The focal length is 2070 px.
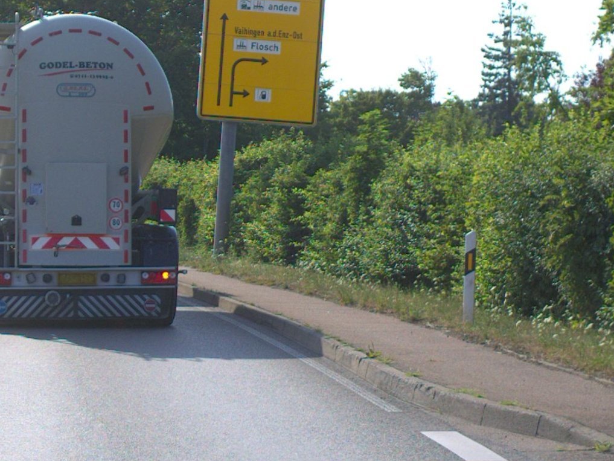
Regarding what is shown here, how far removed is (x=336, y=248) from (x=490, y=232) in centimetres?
1073

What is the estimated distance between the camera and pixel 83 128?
24436mm

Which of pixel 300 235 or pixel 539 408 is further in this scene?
pixel 300 235

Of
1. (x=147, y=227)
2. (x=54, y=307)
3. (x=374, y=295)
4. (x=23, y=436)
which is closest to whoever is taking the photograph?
(x=23, y=436)

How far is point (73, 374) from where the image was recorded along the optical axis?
1845 centimetres

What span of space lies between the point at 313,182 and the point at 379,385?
20.3 metres

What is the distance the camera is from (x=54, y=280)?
2419 centimetres

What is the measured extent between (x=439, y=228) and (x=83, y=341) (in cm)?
839

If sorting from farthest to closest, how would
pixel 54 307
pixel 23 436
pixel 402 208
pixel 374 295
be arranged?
1. pixel 402 208
2. pixel 374 295
3. pixel 54 307
4. pixel 23 436

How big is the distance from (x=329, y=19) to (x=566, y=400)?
28.7 m

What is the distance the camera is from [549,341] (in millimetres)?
20025

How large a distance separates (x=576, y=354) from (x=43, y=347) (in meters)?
5.97

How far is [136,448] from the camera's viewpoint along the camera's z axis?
42.5ft

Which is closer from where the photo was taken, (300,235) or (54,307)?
(54,307)

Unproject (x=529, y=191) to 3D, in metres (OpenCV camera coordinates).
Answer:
(2.53, -0.45, 23.74)

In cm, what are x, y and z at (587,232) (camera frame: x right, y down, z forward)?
(296, 2, 2206)

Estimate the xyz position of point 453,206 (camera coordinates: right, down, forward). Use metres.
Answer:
(2.08, -0.33, 29.54)

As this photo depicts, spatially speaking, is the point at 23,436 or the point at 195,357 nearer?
the point at 23,436

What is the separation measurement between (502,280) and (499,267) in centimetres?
29

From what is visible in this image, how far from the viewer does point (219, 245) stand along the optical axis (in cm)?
4907

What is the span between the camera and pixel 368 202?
34335 millimetres

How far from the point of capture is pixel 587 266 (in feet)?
72.3

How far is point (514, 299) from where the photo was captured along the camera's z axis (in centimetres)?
2410
